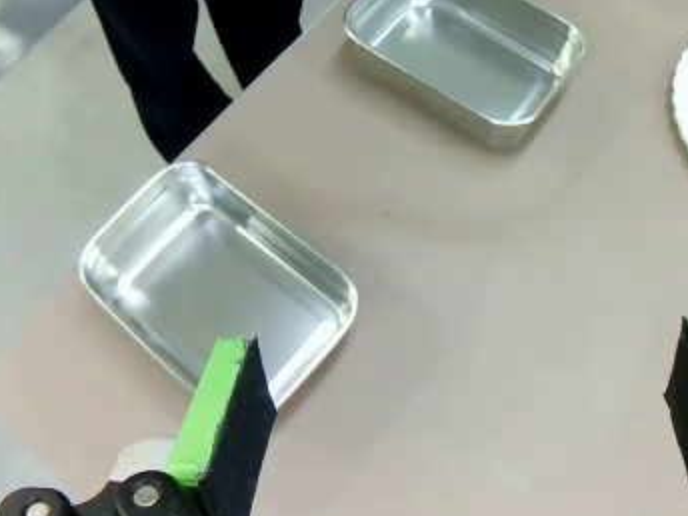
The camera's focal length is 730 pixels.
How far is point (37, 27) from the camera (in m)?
1.83
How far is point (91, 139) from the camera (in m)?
1.66
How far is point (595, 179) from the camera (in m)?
0.59
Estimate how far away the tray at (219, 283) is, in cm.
51.7
